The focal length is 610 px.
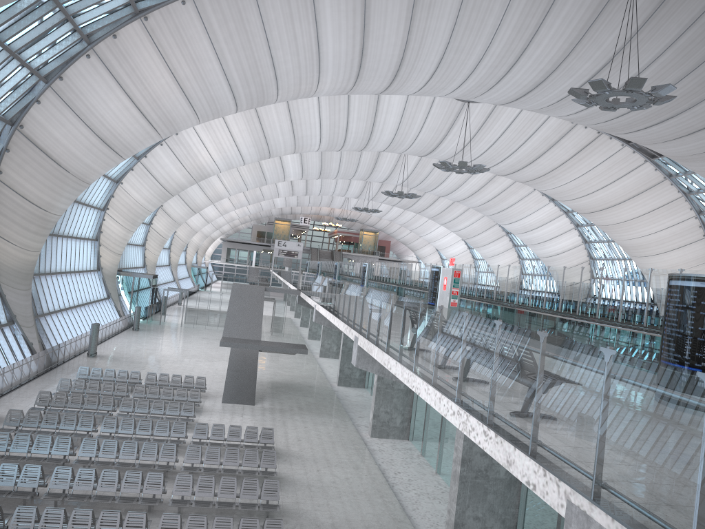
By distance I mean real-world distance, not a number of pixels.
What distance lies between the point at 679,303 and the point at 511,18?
2165cm

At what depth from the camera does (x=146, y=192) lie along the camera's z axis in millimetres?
45299

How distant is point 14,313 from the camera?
28425mm

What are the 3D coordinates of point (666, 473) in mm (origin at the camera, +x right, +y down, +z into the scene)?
(1803, 1201, 3510)

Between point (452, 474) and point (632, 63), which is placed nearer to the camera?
point (452, 474)

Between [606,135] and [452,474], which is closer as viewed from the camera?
[452,474]

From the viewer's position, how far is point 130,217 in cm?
4602

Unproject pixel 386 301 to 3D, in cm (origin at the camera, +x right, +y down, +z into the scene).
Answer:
(63, 68, 1131)

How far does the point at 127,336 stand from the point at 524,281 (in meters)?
31.5

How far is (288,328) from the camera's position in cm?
6025

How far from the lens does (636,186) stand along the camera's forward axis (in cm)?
4844

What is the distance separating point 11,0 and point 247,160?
111 ft

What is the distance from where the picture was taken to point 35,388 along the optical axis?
25.3 metres

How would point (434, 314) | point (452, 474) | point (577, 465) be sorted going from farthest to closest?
point (452, 474), point (434, 314), point (577, 465)

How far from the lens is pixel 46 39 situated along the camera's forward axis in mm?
21601

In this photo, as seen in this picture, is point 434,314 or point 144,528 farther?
point 144,528

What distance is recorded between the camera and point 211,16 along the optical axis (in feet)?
80.2

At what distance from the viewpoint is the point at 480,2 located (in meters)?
25.9

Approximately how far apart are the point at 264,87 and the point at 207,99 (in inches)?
110

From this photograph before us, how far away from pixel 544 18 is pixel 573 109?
903cm

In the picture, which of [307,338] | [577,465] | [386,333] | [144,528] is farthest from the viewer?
[307,338]

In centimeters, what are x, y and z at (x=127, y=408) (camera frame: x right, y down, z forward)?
(-827, 531, 2246)

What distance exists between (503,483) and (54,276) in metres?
30.3
